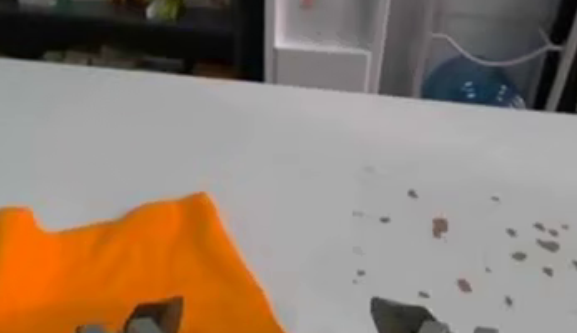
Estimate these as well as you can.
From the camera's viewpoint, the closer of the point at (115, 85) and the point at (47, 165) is the point at (47, 165).
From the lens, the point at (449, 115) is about 0.415 metres away.
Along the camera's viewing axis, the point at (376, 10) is 1.311 metres out.
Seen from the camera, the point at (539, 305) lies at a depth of 0.265 metres.
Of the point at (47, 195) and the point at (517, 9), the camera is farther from the point at (517, 9).
